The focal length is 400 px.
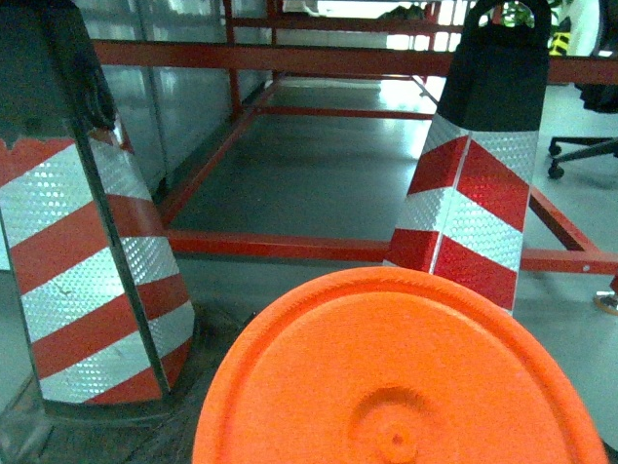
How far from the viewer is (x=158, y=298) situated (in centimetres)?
59.8

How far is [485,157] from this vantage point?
1.598 ft

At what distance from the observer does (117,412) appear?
60.8 centimetres

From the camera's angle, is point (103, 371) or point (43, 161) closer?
point (43, 161)

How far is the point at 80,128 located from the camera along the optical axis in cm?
44.5

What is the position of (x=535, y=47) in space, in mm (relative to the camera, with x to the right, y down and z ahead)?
(261, -213, 449)

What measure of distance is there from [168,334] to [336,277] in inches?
24.42

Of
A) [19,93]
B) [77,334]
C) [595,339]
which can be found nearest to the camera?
[19,93]

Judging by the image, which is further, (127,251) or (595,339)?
(595,339)

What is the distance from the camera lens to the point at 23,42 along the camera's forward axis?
0.400 meters

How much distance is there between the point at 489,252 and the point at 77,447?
26.25 inches

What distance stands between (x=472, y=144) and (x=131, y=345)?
1.759 feet

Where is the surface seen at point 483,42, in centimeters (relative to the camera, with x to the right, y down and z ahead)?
(20.5, -22.3, 45.9)

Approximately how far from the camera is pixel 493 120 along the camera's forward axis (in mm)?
472

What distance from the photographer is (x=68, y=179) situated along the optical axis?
46.1 centimetres

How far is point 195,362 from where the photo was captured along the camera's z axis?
2.349ft

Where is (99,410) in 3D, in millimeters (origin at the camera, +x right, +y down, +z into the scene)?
(-323, 277, 604)

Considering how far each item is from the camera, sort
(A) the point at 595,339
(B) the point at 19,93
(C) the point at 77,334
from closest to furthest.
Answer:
1. (B) the point at 19,93
2. (C) the point at 77,334
3. (A) the point at 595,339

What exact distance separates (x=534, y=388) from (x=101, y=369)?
63.9 centimetres

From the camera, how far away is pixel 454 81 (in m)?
0.505

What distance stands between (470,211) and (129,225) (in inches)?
17.86

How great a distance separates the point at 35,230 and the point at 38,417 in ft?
1.103
